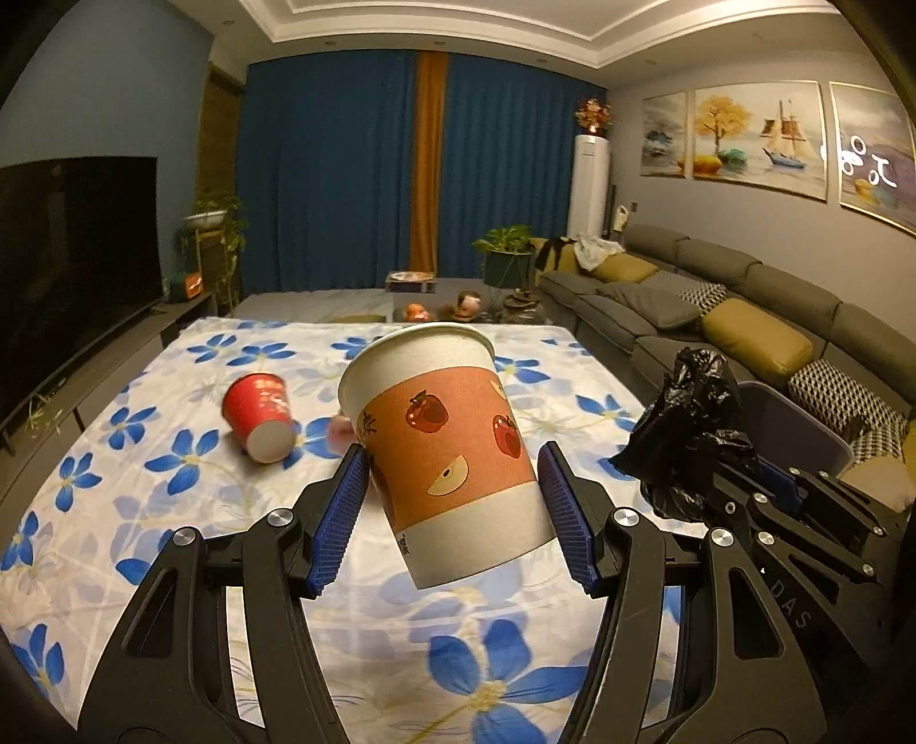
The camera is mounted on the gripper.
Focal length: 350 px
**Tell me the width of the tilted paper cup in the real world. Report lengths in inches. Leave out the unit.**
2.0

